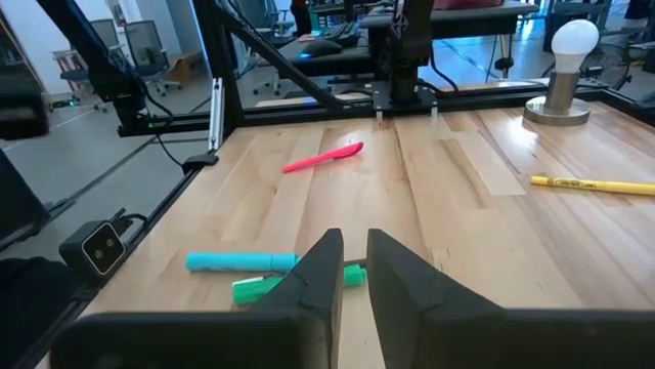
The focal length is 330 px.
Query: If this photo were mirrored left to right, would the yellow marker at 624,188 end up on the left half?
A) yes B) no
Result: A)
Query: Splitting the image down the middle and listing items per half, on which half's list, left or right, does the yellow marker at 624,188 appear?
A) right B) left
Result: A)
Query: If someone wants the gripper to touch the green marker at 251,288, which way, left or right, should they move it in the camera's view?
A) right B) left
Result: B)
